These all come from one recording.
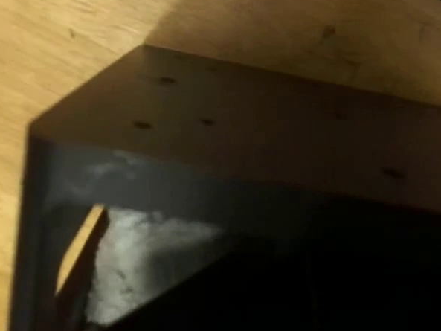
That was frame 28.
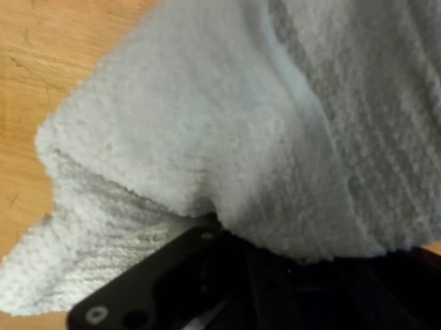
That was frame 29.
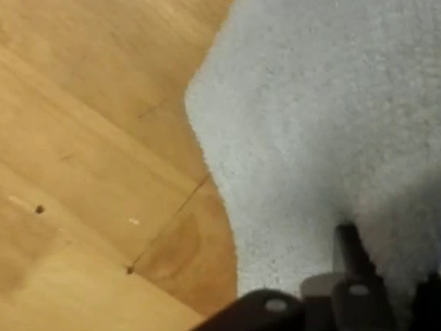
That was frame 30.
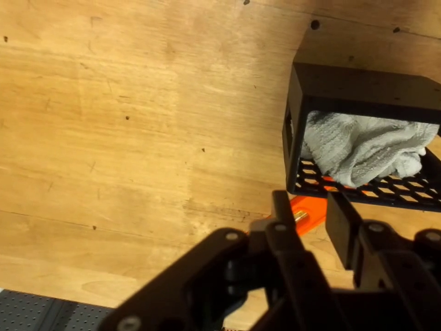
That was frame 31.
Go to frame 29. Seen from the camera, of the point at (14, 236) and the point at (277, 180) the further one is the point at (14, 236).
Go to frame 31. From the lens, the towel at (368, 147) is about 25.9 cm away.
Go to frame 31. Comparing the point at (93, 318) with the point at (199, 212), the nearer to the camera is the point at (199, 212).
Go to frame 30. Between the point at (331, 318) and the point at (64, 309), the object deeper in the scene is the point at (64, 309).
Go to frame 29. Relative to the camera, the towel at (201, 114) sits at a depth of 10.6 cm.
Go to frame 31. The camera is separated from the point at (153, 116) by 39.1 cm.
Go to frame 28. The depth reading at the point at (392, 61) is 21.5 cm.
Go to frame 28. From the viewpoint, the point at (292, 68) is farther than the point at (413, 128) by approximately 5.2 cm.
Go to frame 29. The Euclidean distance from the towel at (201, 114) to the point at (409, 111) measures 6.1 cm.
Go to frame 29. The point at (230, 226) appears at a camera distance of 10.8 cm.
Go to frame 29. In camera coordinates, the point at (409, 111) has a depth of 10.1 cm.
